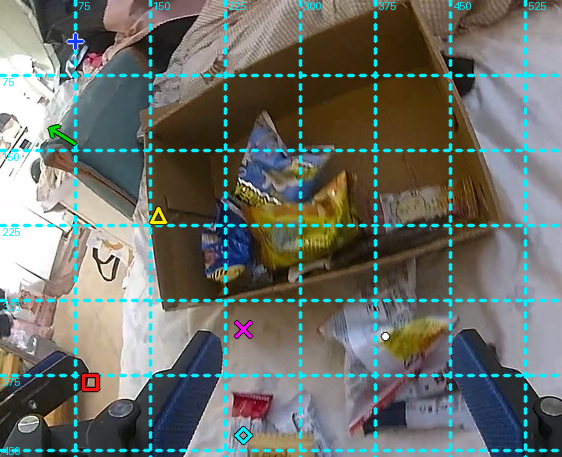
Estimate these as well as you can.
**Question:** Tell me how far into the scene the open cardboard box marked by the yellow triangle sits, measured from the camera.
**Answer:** around 33.6 centimeters

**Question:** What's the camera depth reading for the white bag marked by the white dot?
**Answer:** around 20.3 centimeters

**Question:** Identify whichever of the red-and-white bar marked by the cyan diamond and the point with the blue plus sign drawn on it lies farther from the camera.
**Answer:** the point with the blue plus sign drawn on it

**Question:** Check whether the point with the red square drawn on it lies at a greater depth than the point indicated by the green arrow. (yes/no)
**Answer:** yes

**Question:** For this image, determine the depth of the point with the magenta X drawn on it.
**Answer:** around 35.4 centimeters

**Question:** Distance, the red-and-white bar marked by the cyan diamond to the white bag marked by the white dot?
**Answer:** around 16.3 centimeters

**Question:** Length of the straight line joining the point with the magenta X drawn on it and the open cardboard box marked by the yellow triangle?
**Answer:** around 14.2 centimeters

